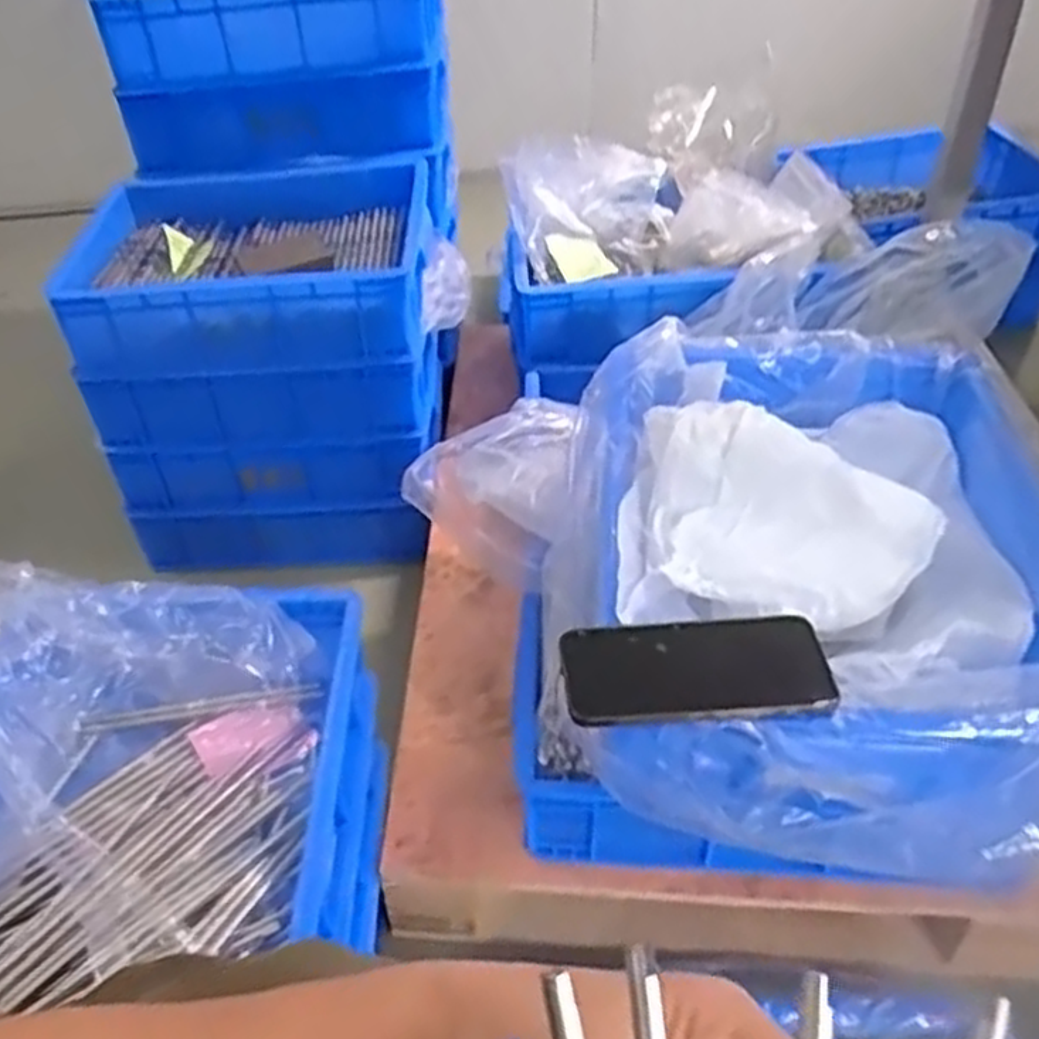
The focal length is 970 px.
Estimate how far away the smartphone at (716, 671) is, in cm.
61.7
